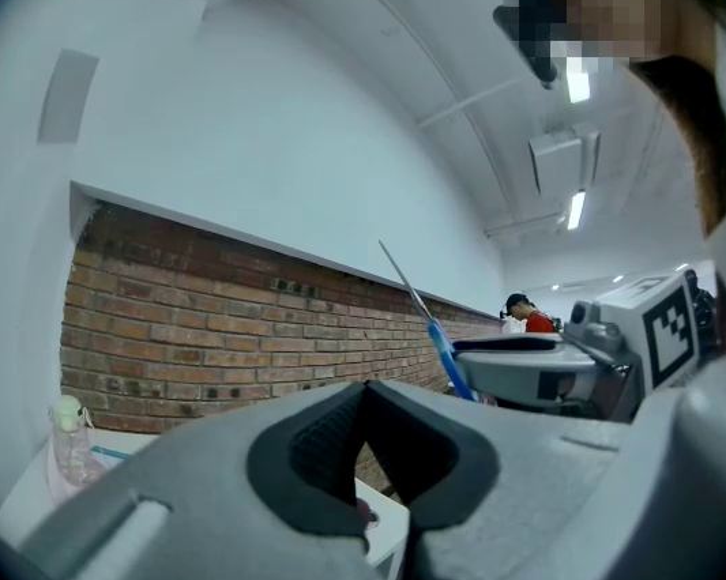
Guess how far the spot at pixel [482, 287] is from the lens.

The camera is 2672 mm from the spot at pixel [482, 287].

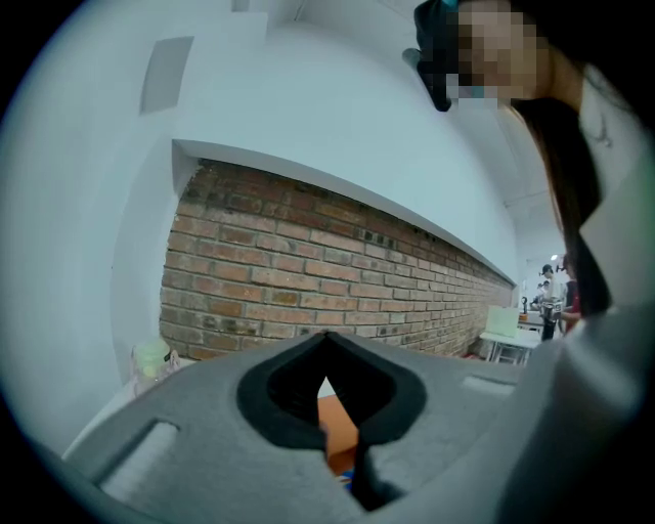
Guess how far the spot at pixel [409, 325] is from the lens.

The camera is 740 mm from the spot at pixel [409, 325].

